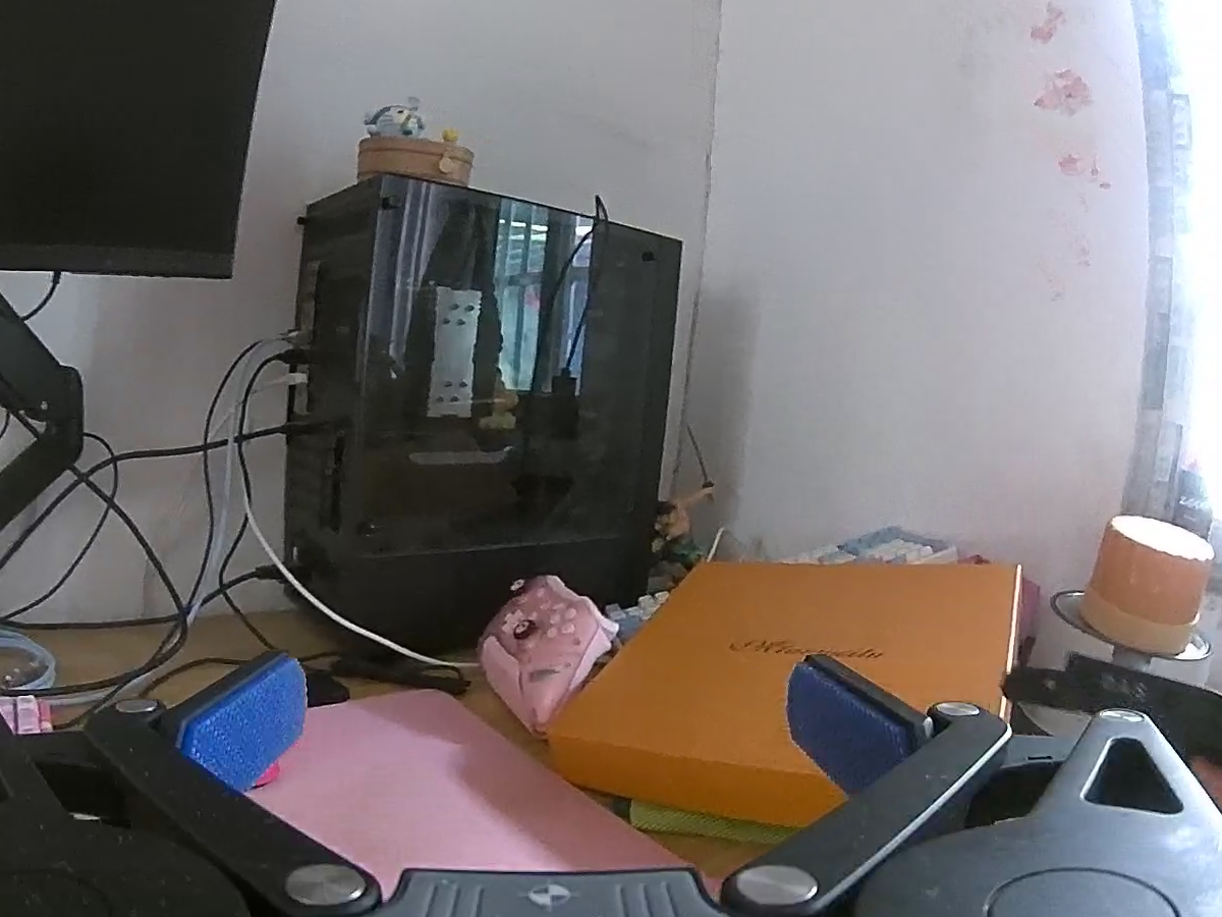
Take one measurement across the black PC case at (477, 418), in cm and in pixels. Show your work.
Physical size ≈ 38.6 cm
Edge pixels: (292, 403), (664, 434)
Size in the image = √((664 - 292)² + (434 - 403)²) = 373 px
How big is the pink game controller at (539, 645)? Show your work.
Physical size ≈ 10.1 cm
Edge pixels: (500, 695), (579, 595)
Size in the image = √((579 - 500)² + (695 - 595)²) = 127 px
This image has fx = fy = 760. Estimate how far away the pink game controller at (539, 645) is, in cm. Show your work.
Depth = focal length × physical size / size in the image = 760 × 10.1 / 127 = 60.4 cm
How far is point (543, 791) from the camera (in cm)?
47.5
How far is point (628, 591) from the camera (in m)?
0.81
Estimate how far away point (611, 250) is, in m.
0.74
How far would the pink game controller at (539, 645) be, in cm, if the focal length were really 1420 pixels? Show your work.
Depth = focal length × physical size / size in the image = 1420 × 10.1 / 127 = 112.9 cm
